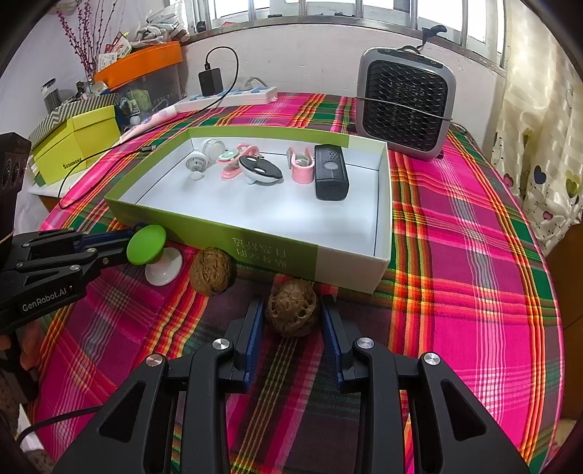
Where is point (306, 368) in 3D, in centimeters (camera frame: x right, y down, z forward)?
(0.9, 6.5, 10.6)

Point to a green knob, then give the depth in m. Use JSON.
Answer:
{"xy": [146, 243], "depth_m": 0.127}

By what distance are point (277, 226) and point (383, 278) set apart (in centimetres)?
8.5

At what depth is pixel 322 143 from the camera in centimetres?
21.0

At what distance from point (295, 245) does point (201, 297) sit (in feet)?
0.233

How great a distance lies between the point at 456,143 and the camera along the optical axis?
0.291 m

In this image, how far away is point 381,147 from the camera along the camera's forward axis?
19.2 centimetres

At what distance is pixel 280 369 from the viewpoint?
0.106m

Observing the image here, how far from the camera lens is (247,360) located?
73mm

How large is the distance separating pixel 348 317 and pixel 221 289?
0.075m

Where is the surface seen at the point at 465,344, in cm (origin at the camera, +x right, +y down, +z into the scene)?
(11.3, 6.4, 10.1)

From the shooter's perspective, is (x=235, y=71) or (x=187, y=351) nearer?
(x=187, y=351)

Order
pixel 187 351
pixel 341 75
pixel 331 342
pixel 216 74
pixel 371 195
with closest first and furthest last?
pixel 331 342, pixel 187 351, pixel 371 195, pixel 216 74, pixel 341 75

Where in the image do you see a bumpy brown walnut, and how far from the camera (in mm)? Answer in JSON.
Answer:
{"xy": [292, 307], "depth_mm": 102}

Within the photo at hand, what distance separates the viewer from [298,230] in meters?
0.165

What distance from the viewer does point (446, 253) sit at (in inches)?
5.75

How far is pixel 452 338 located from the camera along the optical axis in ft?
0.345

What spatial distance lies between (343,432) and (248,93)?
51.3cm

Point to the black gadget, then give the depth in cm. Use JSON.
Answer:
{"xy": [331, 177], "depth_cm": 16.9}

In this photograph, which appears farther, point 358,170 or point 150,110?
point 150,110
